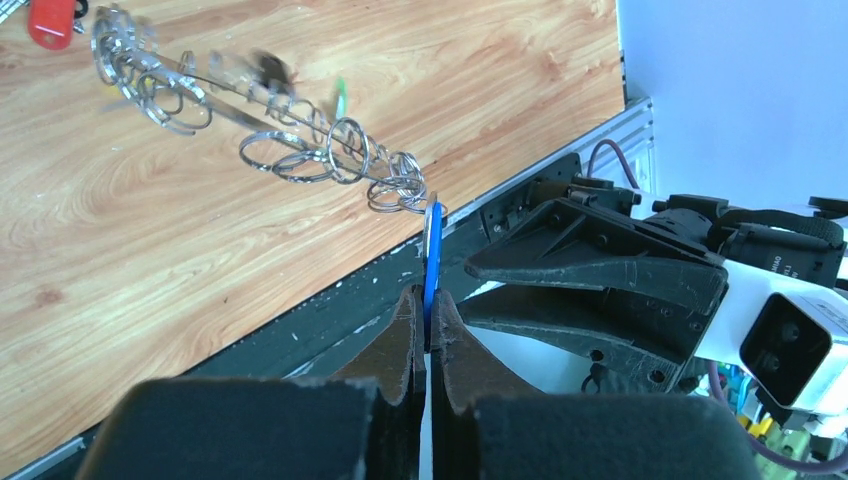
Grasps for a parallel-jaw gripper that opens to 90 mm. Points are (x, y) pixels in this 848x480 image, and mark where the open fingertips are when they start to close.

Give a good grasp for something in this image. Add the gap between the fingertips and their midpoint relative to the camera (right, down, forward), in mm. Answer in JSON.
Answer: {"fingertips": [[368, 196], [382, 134]], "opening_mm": 67, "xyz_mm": [-60, -84, 464]}

